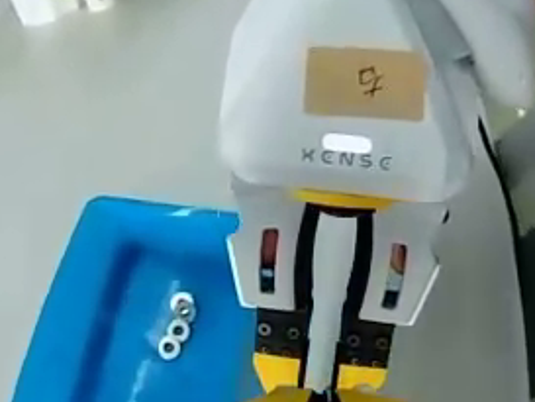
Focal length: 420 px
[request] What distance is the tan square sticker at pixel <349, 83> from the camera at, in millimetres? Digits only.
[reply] 83
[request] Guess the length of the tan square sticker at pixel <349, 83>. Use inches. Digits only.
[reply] 1.0
